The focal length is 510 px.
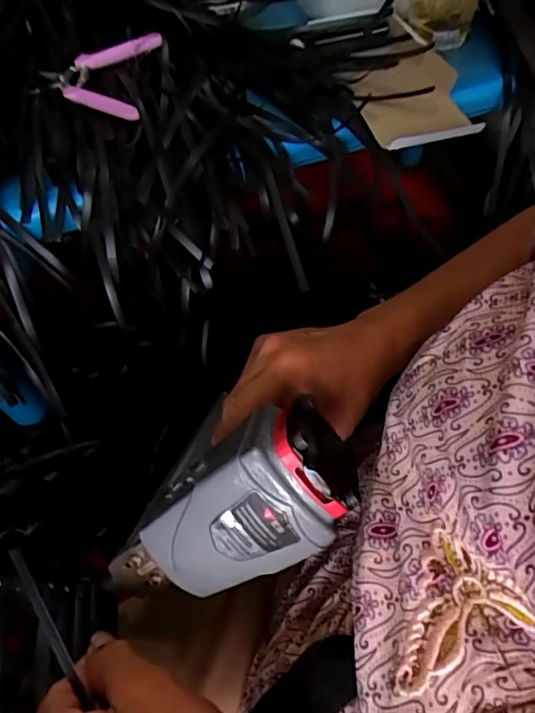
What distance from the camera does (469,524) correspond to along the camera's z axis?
178 mm

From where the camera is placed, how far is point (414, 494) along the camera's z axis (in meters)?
0.211

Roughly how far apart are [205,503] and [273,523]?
0.033m

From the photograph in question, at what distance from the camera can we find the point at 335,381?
304 millimetres

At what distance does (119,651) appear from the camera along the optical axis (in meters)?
0.251

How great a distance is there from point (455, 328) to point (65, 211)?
415 mm

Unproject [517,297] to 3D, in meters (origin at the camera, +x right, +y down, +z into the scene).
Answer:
(0.108, -0.025, 0.219)

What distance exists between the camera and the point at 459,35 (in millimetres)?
584

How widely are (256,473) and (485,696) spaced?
0.367 feet

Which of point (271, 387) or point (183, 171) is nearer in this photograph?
point (271, 387)

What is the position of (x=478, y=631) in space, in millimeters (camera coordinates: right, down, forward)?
(74, 96, 178)

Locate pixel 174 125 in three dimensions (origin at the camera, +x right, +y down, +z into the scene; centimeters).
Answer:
(-9.1, -22.6, 49.7)

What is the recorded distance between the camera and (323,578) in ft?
0.897

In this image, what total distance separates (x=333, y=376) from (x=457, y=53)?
0.488m

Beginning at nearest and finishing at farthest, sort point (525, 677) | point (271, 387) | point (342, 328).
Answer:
point (525, 677) < point (271, 387) < point (342, 328)

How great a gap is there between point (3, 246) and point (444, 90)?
47.3 centimetres

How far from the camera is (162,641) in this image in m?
0.310

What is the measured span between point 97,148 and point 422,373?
42.7 centimetres

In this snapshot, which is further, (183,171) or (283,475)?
(183,171)

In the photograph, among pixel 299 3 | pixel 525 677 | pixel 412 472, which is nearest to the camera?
pixel 525 677

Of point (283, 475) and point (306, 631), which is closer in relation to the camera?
point (283, 475)

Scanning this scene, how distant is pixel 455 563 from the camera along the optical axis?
192 millimetres

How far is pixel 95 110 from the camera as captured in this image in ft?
1.765
